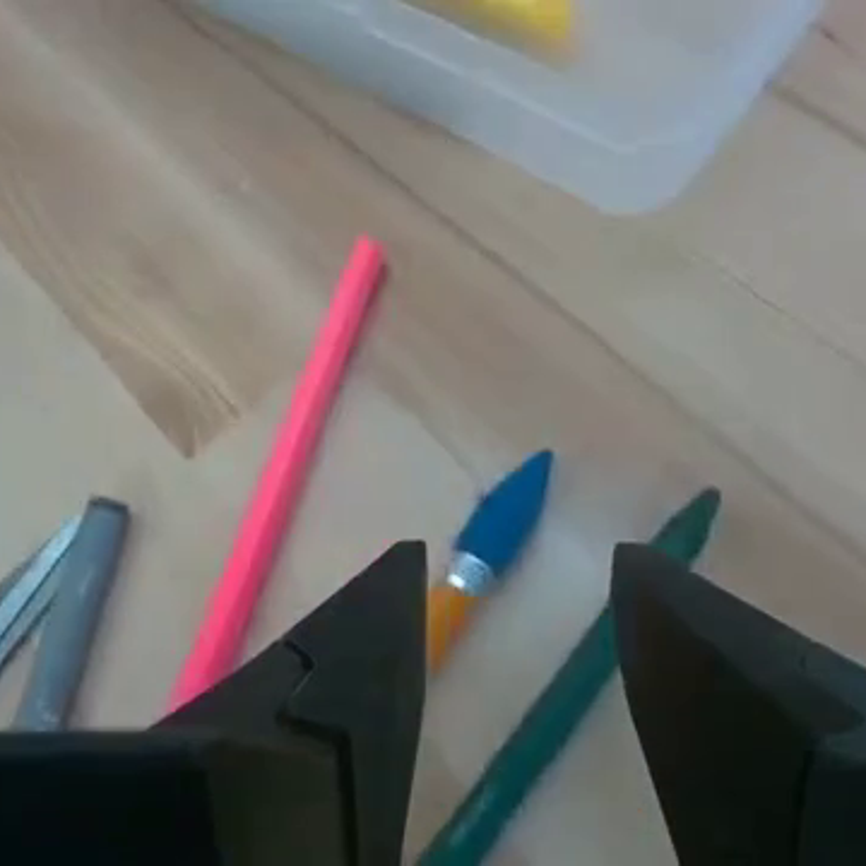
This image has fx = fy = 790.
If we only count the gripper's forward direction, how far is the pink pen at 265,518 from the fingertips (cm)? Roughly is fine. 4 centimetres
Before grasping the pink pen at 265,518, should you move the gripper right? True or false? False
